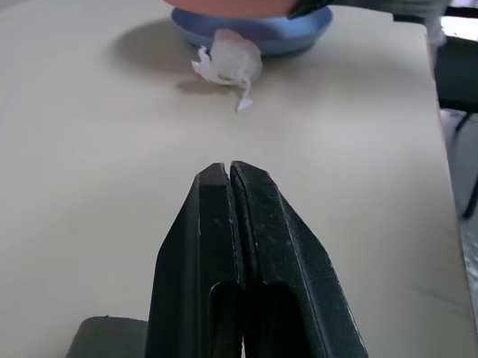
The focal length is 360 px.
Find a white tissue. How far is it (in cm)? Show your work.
Pixel: (234, 64)
Endpoints: (218, 84), (255, 45)
Size in the image = sqrt((255 - 218)^2 + (84 - 45)^2) = 54 px
True size: about 4.7 cm
Depth = focal length * true size / size in the image = 360 * 4.7 / 54 = 31.3 cm
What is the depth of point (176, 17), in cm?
41.3
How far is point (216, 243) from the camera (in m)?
0.064
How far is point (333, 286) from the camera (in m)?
0.060
